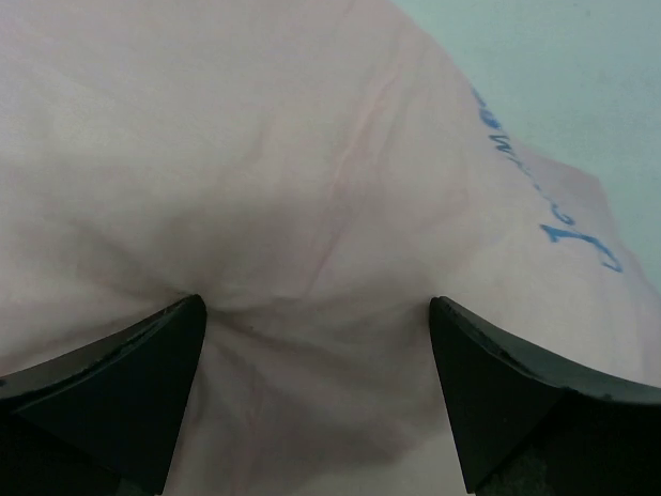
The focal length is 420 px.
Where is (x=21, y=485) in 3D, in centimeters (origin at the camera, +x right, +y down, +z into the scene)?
(-4.8, 3.7, 6.5)

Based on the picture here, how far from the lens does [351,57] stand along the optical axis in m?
0.19

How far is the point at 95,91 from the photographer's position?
0.497 feet

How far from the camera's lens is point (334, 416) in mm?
164

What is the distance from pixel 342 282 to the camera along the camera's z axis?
0.16 m

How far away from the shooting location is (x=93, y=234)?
144mm

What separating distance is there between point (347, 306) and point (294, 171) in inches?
2.20

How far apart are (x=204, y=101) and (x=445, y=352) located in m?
0.13

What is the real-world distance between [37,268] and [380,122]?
0.458 feet

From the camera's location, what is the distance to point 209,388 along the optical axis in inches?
5.92

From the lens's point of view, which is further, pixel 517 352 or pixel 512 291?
pixel 512 291

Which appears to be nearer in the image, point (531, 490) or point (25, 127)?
point (531, 490)

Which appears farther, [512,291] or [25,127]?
[512,291]

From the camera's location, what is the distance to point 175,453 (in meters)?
0.13

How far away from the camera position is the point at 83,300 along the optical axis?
14.2cm

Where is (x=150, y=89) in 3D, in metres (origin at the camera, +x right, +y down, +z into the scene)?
(-0.067, -0.059, 0.158)

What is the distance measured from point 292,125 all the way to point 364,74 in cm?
4.6

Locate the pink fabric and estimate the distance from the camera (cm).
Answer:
(312, 155), 16.9 cm
